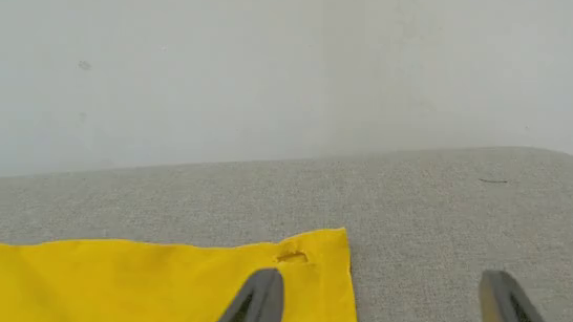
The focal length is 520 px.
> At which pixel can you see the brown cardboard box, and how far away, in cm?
The camera can't see the brown cardboard box from here.
